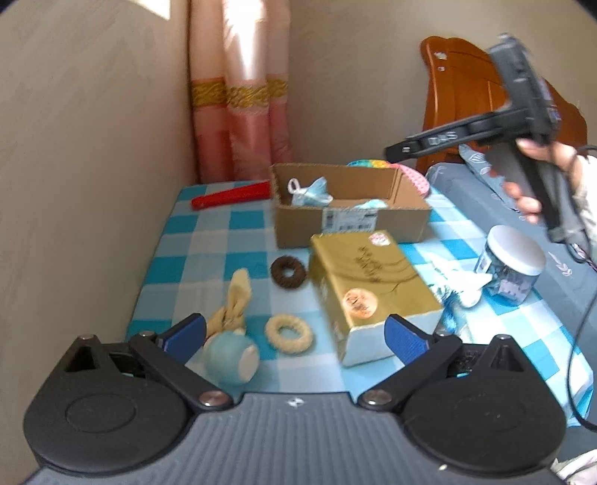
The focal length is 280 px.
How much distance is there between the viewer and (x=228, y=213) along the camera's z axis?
1.495 ft

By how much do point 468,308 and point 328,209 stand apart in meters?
0.222

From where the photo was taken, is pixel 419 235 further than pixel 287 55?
No

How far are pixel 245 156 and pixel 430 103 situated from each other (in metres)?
0.927

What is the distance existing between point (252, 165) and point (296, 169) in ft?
0.640

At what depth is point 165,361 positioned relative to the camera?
74mm

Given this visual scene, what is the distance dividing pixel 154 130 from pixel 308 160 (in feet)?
3.089

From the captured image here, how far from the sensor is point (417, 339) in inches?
4.02

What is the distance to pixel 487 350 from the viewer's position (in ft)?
0.239

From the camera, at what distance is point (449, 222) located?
46.4cm

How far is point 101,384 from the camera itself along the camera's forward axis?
5.4 cm

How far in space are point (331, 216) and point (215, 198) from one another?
231 millimetres

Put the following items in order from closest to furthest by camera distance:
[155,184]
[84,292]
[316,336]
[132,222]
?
1. [84,292]
2. [316,336]
3. [132,222]
4. [155,184]

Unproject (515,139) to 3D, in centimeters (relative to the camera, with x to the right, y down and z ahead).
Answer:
(18.7, -9.4, 16.5)

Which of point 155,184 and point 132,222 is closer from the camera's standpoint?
point 132,222

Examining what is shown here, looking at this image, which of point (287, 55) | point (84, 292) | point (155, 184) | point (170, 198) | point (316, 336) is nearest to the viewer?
point (84, 292)

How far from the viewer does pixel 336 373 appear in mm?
235

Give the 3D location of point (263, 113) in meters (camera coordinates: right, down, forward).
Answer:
(-0.068, -0.294, 0.541)

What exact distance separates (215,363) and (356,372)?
12.7 cm

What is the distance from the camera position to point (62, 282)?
15.6cm

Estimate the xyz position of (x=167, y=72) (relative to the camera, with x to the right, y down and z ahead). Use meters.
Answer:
(-0.231, -0.322, 0.386)

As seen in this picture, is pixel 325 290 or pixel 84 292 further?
pixel 325 290

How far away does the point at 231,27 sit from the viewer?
1.380 ft
